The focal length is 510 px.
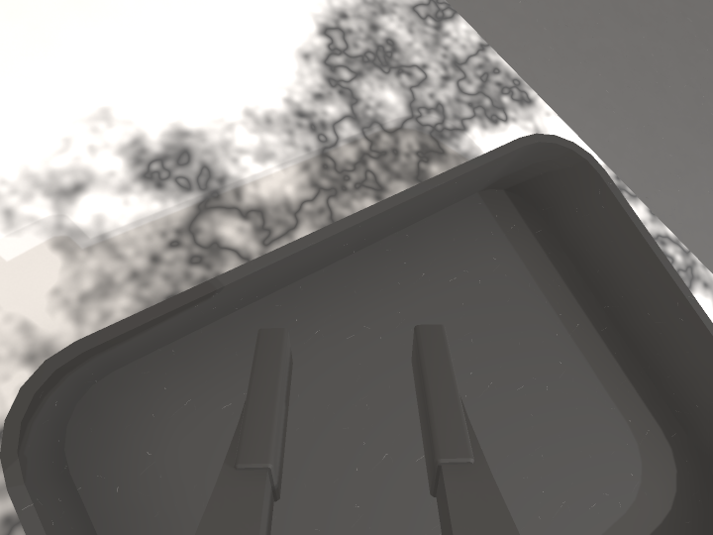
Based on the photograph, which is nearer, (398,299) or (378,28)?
(398,299)

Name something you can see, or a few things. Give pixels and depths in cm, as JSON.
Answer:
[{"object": "bin", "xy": [526, 339], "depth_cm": 25.7}]

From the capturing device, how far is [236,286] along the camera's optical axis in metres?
0.190

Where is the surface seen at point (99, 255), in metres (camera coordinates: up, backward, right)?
(0.005, -0.224, -0.112)

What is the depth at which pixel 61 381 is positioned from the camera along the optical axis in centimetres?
17.2

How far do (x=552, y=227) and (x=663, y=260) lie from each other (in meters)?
0.061

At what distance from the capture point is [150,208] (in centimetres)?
23.6

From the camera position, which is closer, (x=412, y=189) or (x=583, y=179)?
(x=412, y=189)

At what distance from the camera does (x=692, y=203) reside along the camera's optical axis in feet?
4.033

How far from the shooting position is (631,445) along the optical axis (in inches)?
9.94

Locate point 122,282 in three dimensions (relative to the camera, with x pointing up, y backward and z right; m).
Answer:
(-0.007, -0.223, -0.102)

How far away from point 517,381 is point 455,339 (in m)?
0.037

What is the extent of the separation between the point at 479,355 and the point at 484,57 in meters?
0.185

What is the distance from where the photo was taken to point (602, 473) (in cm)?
24.4

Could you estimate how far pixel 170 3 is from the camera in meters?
0.273

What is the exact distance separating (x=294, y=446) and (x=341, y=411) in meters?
0.024

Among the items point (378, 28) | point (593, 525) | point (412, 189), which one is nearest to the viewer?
point (412, 189)

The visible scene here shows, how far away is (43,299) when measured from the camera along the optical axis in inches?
8.39
